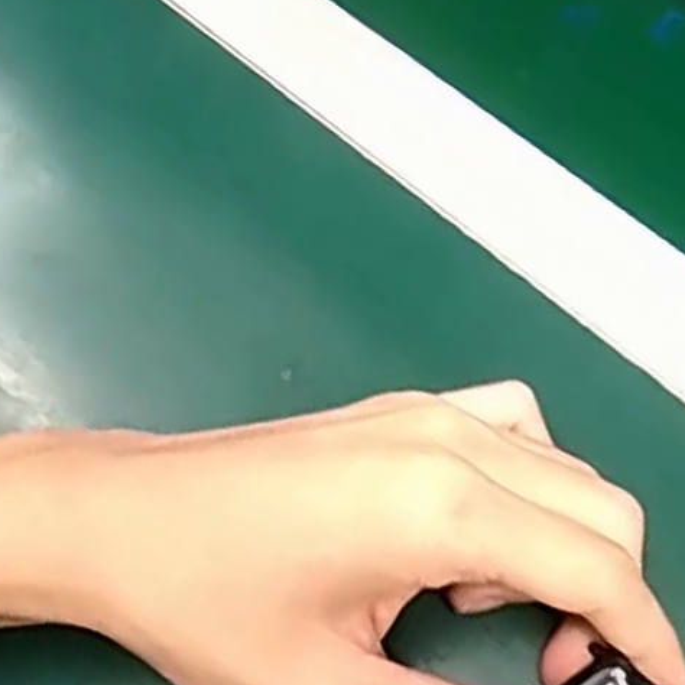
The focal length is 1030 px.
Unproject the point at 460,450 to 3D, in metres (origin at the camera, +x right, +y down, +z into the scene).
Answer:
(0.028, 0.025, 0.238)

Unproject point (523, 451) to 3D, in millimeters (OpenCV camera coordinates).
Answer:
(45, 27, 250)

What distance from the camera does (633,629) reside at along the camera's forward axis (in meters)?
0.242

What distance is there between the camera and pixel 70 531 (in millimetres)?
252

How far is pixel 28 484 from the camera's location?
0.257 m

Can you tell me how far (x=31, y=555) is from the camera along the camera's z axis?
251 mm

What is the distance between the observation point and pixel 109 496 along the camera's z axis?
25.4cm

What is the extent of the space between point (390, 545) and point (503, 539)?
0.99 inches

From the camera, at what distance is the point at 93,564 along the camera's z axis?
9.82 inches

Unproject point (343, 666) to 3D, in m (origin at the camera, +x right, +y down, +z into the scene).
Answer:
(0.001, 0.073, 0.232)

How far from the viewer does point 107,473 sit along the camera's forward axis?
257 mm

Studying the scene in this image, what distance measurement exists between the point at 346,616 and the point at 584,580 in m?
0.055

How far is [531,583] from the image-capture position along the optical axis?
0.750 feet

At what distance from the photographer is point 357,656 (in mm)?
233
